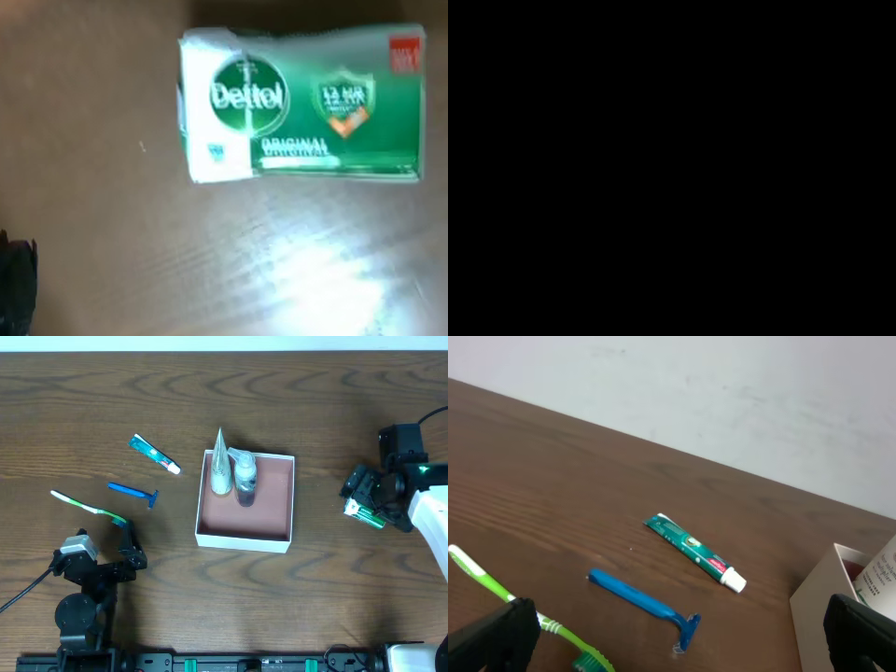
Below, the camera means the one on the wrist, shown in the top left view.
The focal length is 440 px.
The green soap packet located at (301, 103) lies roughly 7 centimetres from the fingertips.
